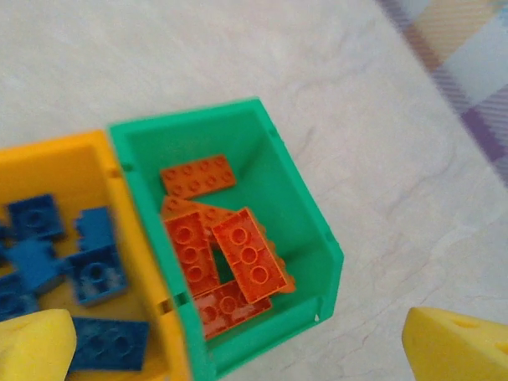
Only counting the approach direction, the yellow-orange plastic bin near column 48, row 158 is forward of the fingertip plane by 0.127 m.
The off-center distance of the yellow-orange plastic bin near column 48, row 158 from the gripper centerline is 0.117 m left.
